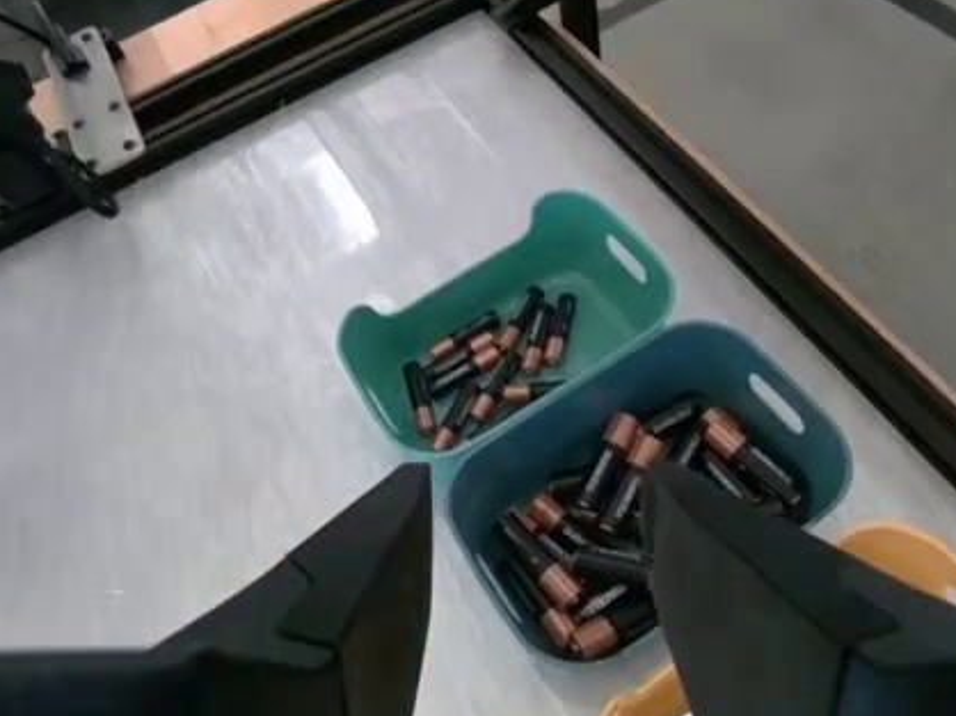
(1) from the fingertips, is the blue bin at (815, 444) under 0.4 meters away
Solution: Yes.
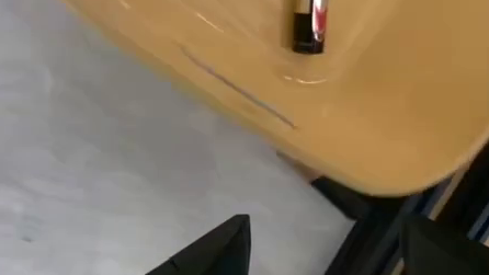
(2) from the fingertips, is the single battery at (311, 14) under 0.2 meters away
Solution: Yes.
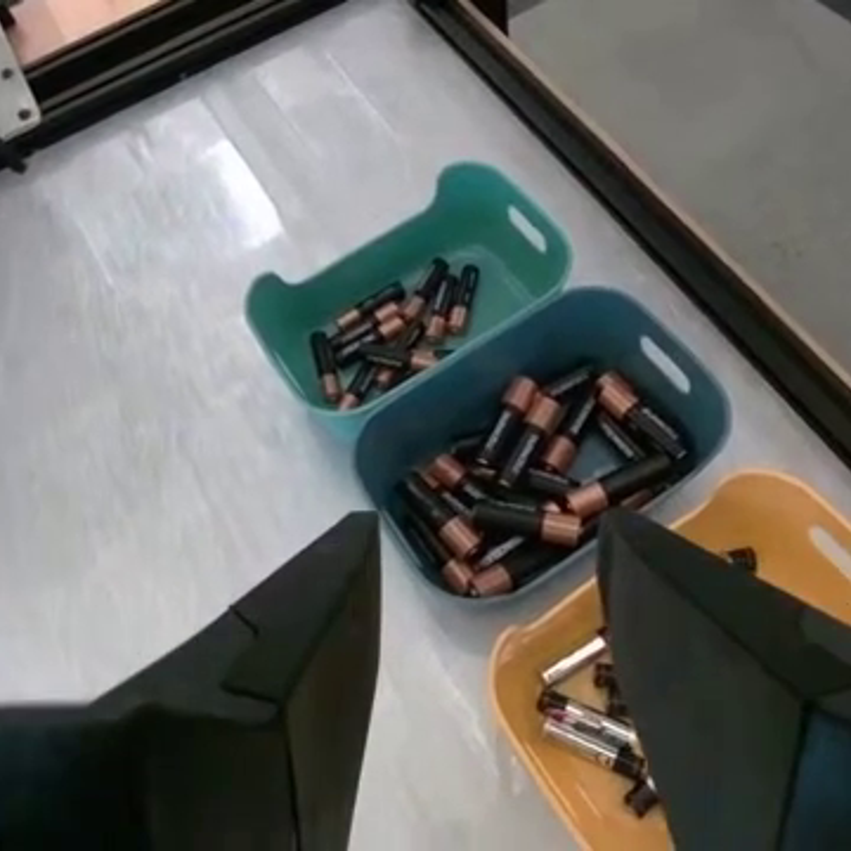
(3) from the fingertips, is the teal bin at (414, 268) under 0.69 meters away
Solution: Yes.
